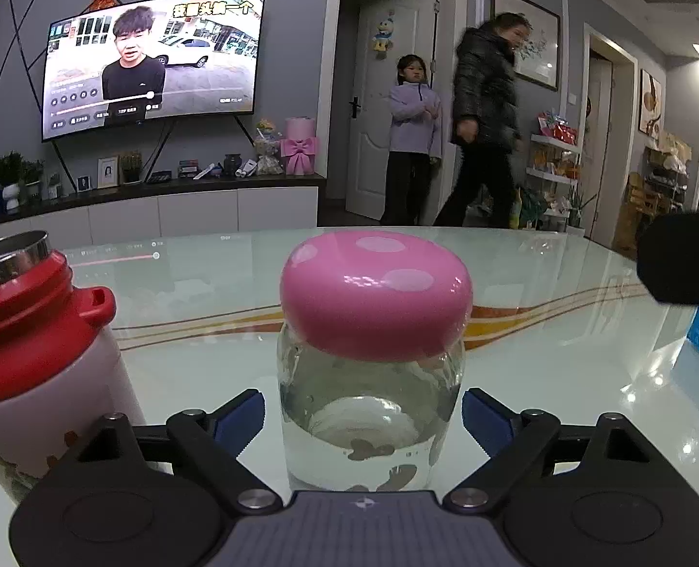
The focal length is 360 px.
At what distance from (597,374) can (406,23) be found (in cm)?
263.8

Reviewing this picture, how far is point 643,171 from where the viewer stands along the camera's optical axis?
8.204 feet

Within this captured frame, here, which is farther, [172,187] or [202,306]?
[172,187]

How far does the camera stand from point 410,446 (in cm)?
10.2

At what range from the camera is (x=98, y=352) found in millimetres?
95

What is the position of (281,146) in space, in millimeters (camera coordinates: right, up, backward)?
(-344, 686, -1689)

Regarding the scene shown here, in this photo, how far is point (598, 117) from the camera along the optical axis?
2.422 metres

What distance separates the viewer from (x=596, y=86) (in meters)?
2.324

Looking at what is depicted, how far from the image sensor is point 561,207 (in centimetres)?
213.7

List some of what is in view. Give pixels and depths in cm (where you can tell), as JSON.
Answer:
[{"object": "clear glass bottle", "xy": [371, 409]}, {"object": "pink spotted mushroom-shaped cap", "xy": [376, 293], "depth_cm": 9.0}]

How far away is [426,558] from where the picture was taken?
0.134ft

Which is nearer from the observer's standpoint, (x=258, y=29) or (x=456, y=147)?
(x=258, y=29)

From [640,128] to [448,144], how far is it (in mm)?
2209

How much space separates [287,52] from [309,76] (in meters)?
0.188

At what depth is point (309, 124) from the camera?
1.683m

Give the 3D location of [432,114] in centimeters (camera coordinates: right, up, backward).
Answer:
(48.6, 101.9, -196.0)

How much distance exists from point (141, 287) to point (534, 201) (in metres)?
2.221

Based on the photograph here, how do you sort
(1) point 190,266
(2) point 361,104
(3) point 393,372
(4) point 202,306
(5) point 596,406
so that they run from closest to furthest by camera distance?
(3) point 393,372 → (5) point 596,406 → (4) point 202,306 → (1) point 190,266 → (2) point 361,104
